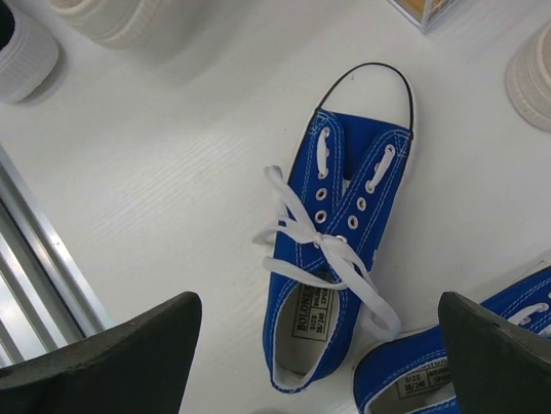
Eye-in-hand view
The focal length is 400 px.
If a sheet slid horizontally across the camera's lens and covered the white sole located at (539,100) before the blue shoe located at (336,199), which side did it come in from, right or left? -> right
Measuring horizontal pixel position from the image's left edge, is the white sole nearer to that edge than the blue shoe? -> no
